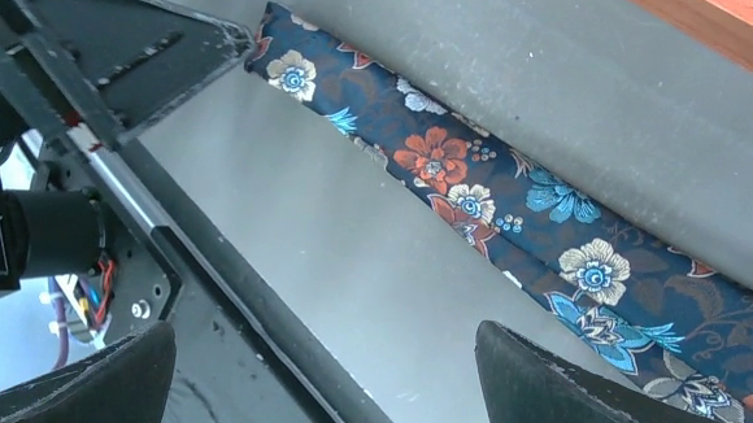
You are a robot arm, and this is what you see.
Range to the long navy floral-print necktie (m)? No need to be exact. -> 0.17 metres
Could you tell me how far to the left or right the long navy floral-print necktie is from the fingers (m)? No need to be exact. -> right by 0.12 metres
